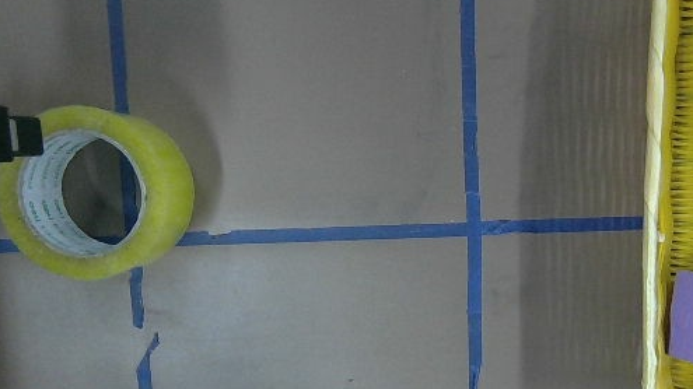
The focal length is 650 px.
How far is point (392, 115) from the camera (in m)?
0.455
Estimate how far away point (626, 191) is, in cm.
46.5
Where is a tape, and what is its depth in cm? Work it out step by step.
Location: (39, 224)
Edges: (75, 277), (112, 112)
Span in the image = sqrt((112 - 75)**2 + (277 - 112)**2) = 169 px
Actual span ~ 10.8 cm
Depth = focal length * actual span / span in the image = 650 * 10.8 / 169 = 41.5 cm
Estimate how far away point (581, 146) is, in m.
0.460
